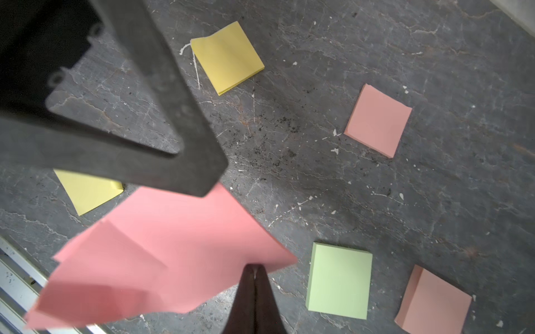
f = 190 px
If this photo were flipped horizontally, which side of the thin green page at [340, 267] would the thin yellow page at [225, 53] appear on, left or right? Right.
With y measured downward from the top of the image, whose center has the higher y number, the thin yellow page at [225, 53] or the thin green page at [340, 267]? The thin green page.
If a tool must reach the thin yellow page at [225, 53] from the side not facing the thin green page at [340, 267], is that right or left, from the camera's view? Left.
